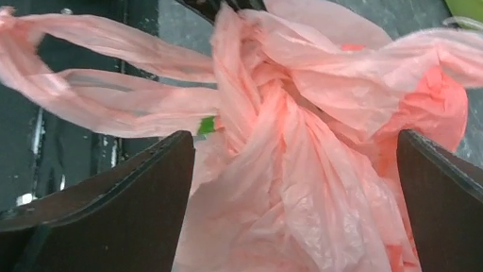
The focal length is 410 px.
[INFO] jaw tip to the plastic bag at 296,247 distance: 4 cm
